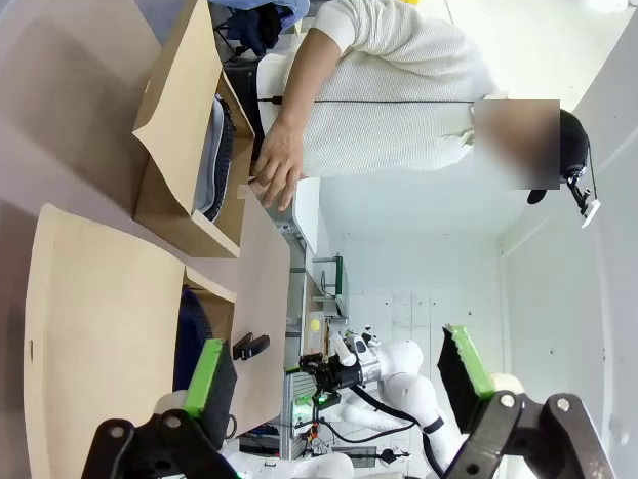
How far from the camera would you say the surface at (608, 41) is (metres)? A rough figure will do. 2.03 metres
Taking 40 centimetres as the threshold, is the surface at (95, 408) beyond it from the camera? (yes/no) no
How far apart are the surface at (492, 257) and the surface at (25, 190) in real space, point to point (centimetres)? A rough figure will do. 475 centimetres
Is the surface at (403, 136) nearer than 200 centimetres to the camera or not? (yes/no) yes
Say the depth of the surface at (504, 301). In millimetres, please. 4082 millimetres
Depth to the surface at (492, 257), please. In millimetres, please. 4319 millimetres
